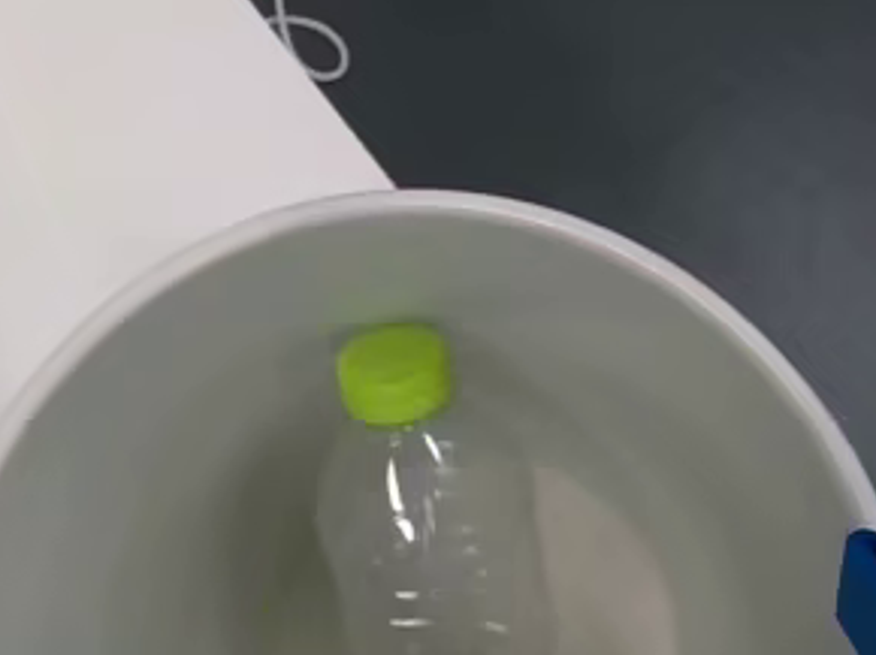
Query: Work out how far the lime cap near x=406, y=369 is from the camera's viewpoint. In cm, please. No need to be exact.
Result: 32 cm
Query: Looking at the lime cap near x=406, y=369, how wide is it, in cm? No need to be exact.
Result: 3 cm
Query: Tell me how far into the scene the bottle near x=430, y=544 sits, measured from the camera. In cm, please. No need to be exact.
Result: 34 cm
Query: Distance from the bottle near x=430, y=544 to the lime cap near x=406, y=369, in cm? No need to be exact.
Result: 6 cm
